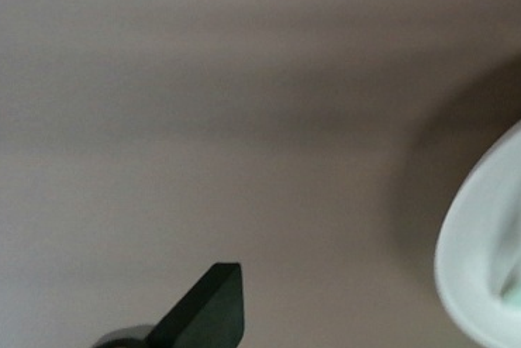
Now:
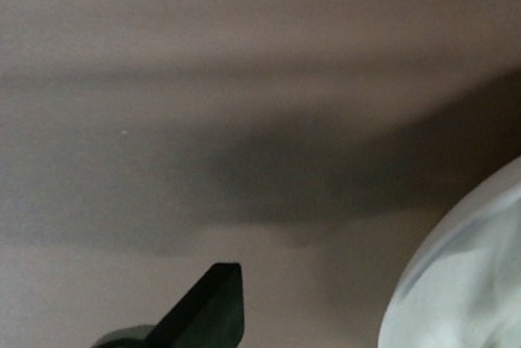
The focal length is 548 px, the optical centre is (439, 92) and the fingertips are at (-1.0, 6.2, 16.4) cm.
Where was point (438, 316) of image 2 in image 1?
[474, 245]
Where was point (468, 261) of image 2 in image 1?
[499, 196]
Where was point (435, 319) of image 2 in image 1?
[473, 243]
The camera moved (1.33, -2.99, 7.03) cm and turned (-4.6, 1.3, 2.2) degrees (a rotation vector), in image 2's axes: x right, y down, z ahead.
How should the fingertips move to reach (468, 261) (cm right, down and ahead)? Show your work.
Match in image 1: (499, 196)
Lens distortion: small
With the camera's turn undone = (499, 196) rotated by (4.6, -1.3, -2.2) degrees = (489, 149)
Disparity in y = 149 - 261 = -112 px
Pixels from centre = 149 - 92 = 57 px
Depth = (focal length * move down - pixels from centre * move ahead) / disparity = (548 * (-2.99) - 57 * 7.03) / (-112) = (-1638.52 - 400.71) / (-112) = -2039.23 / (-112) = 18.2 cm
Right of the camera = (x - centre x) * depth / focal length = (468 - 439) * 18.2 / 548 = 1.0 cm
Down from the camera = (y - centre y) * depth / focal length = (261 - 92) * 18.2 / 548 = 5.6 cm
From the fingertips = (right, down, depth) - fingertips = (1.0, 5.6, 18.2) - (-1.0, 6.2, 16.4) = (2.0, -0.6, 1.8) cm
Is that point where the fingertips would close? no
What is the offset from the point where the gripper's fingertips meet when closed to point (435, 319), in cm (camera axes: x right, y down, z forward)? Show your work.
Match in image 1: (473, 243)
Lens distortion: small
With the camera's turn undone = (473, 243) rotated by (4.6, -1.3, -2.2) degrees = (465, 195)
Disparity in y = 195 - 319 = -124 px
Pixels from centre = 195 - 92 = 103 px
Depth = (focal length * move down - pixels from centre * move ahead) / disparity = (548 * (-2.99) - 103 * 7.03) / (-124) = (-1638.52 - 724.09) / (-124) = -2362.61 / (-124) = 19.1 cm
Right of the camera = (x - centre x) * depth / focal length = (435 - 439) * 19.1 / 548 = -0.1 cm
Down from the camera = (y - centre y) * depth / focal length = (319 - 92) * 19.1 / 548 = 7.9 cm
From the fingertips = (right, down, depth) - fingertips = (-0.1, 7.9, 19.1) - (-1.0, 6.2, 16.4) = (0.9, 1.7, 2.7) cm
Is that point where the fingertips would close? no
